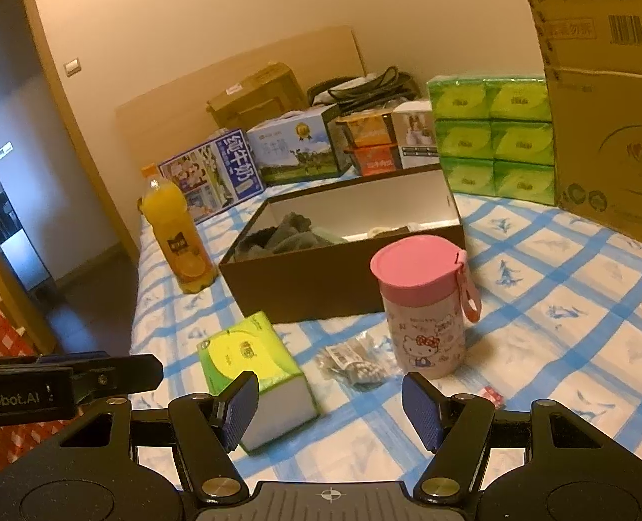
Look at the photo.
Question: Quick one: pixel (x=110, y=413) nearer the lens than pixel (x=186, y=91)? Return JSON.
Answer: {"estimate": true}

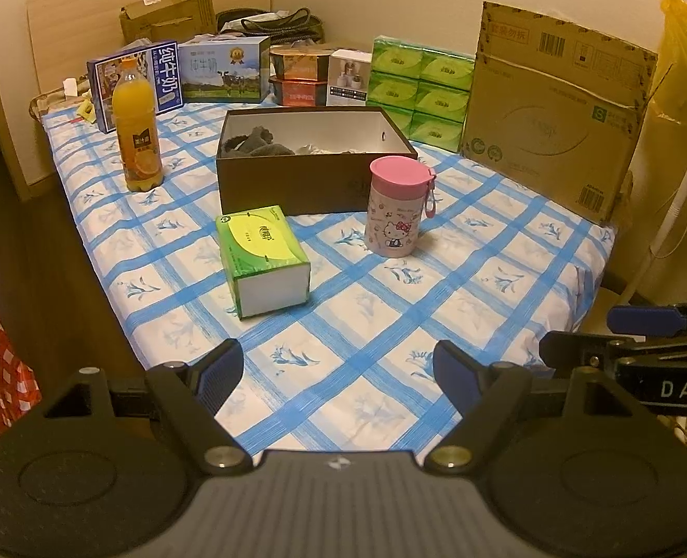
Question: Quick one: pixel (x=26, y=253) nearer the lens than pixel (x=357, y=396)? Return JSON.
Answer: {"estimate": false}

